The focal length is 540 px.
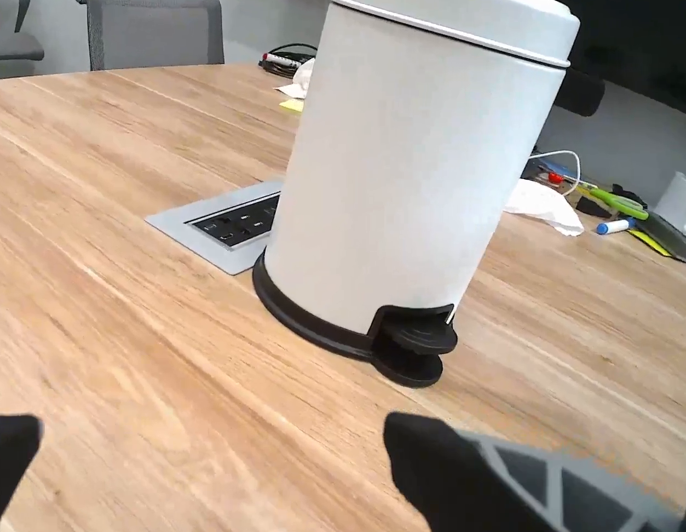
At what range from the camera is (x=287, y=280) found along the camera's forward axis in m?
0.426

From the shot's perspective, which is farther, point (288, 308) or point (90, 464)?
point (288, 308)

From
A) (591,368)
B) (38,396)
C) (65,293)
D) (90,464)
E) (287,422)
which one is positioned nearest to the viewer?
(90,464)

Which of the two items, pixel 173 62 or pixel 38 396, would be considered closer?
pixel 38 396

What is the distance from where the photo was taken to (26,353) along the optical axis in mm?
307

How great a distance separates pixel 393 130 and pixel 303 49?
122.6 cm

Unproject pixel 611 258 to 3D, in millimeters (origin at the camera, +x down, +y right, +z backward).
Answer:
(-12, 386, -809)

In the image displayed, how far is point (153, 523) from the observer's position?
0.246 meters

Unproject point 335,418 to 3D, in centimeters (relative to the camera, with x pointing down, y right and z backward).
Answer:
(10.1, -0.2, -35.5)

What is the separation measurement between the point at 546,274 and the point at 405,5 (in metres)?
0.450

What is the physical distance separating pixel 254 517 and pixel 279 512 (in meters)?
0.015

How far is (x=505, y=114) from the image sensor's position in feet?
1.116

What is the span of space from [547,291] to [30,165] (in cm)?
59.9

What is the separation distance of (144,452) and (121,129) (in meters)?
0.547

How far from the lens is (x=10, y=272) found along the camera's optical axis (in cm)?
37.0

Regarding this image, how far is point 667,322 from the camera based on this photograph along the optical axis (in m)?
0.669

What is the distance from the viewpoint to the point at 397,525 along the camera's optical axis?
0.299m

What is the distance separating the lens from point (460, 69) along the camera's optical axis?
1.055 ft

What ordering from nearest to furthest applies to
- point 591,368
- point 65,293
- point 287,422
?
point 287,422
point 65,293
point 591,368

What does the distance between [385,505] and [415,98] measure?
241mm

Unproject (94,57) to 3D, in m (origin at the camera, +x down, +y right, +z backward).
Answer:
(-0.426, -0.479, -0.980)

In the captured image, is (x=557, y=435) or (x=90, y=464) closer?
(x=90, y=464)

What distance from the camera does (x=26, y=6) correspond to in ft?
6.345
